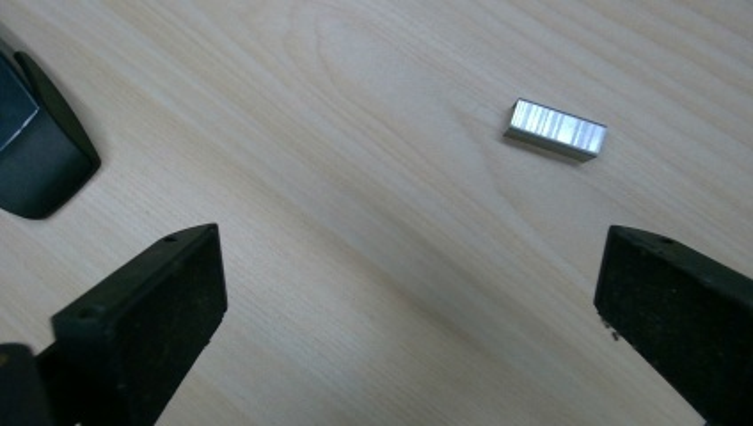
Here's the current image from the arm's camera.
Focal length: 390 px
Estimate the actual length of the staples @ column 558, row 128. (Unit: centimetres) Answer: 3.5
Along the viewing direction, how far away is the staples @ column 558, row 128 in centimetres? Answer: 14.3
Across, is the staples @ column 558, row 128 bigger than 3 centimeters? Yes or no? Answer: No
